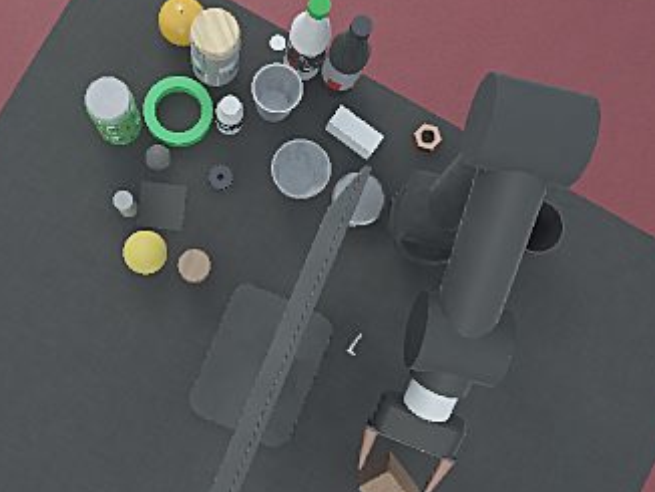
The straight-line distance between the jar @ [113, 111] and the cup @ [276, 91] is 0.29 metres.
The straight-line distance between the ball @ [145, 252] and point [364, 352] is 0.38 metres.
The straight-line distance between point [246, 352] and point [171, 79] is 0.45 metres.
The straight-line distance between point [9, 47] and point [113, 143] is 0.89 metres.
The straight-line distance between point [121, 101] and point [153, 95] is 0.13 metres.
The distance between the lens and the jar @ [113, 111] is 1.10 metres.
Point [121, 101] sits 1.11 metres from the camera.
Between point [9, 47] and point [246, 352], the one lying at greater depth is point [9, 47].
